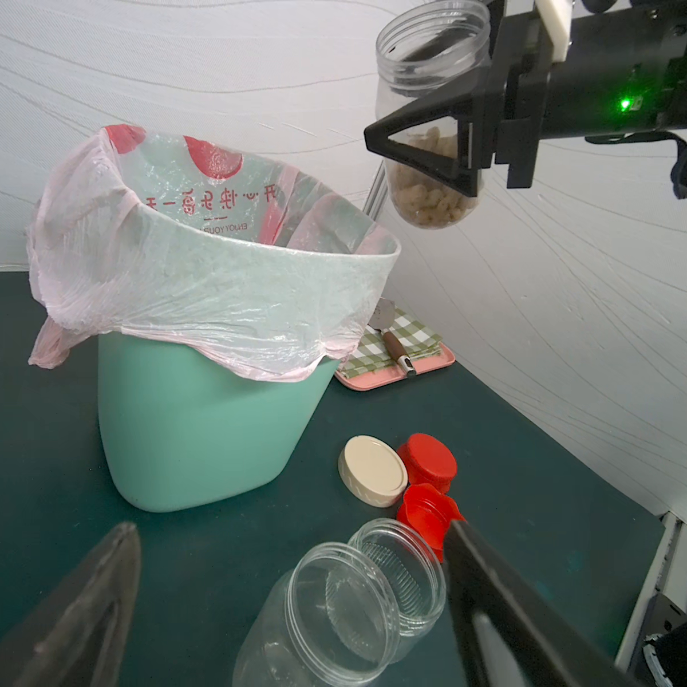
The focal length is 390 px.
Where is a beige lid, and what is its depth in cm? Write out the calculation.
Pixel: (371, 466)
Edges: (342, 451), (402, 491)
Apparent size = √((402 − 342)² + (491 − 451)²) = 72 px
Real size ≈ 7.7 cm
Distance = focal length × real size ÷ apparent size = 390 × 7.7 ÷ 72 = 41.7 cm
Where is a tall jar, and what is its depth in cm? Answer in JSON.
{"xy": [431, 44], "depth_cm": 20.0}
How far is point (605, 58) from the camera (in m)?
0.173
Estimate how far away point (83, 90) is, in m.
0.477
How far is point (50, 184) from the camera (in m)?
0.265
